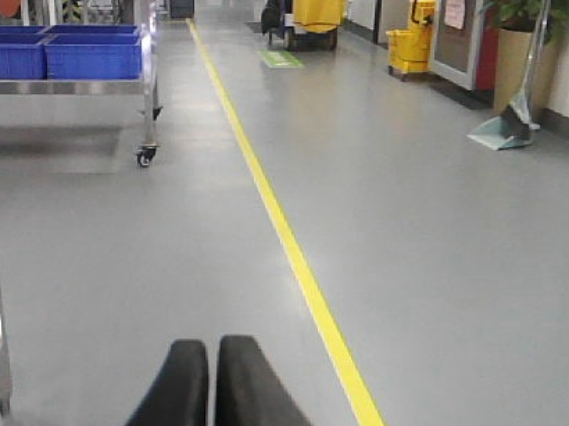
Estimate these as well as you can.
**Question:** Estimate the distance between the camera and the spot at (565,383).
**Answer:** Roughly 5.8 ft.

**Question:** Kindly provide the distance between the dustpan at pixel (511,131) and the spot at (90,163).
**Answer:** Looks like 7.0 ft.

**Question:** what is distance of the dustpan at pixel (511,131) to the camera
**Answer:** About 12.1 ft from the camera.

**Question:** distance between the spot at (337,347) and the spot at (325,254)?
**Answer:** Just about 1.8 ft.

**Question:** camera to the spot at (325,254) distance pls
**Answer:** Somewhere near 7.7 ft.

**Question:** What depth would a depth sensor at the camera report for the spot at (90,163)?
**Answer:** Close to 10.2 ft.

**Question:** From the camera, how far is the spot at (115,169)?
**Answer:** That's 10.0 ft.

